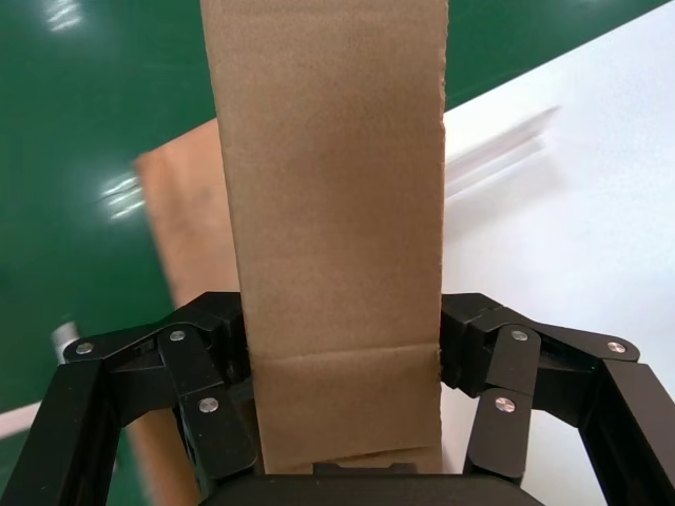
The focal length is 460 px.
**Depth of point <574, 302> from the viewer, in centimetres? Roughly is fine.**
60

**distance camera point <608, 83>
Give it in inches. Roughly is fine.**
23

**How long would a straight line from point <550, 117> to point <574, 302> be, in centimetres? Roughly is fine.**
23

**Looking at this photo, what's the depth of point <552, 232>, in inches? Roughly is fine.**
24

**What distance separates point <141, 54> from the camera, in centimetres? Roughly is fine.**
64

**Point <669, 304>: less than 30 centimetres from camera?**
no

